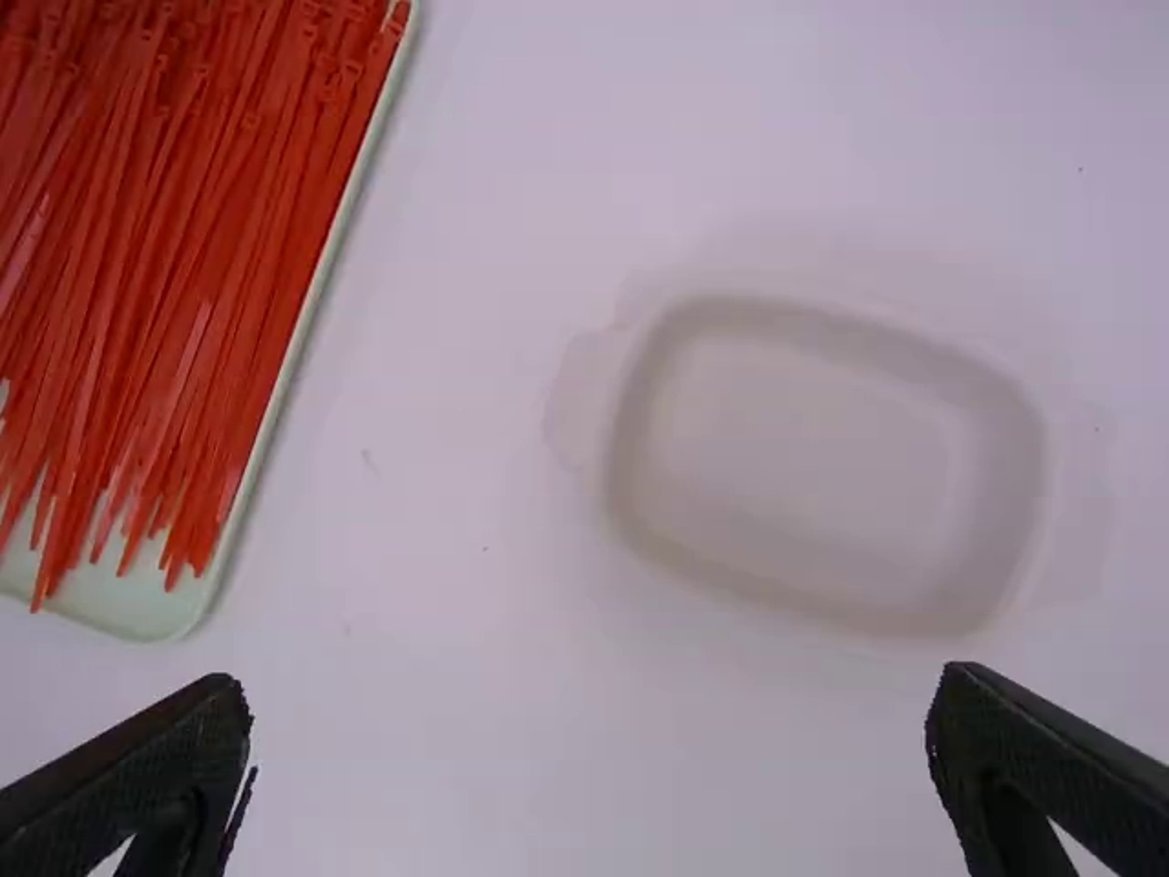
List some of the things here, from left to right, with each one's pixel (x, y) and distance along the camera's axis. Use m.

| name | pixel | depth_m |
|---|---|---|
| pale green tray | [136, 605] | 0.357 |
| white plastic container | [844, 439] | 0.341 |

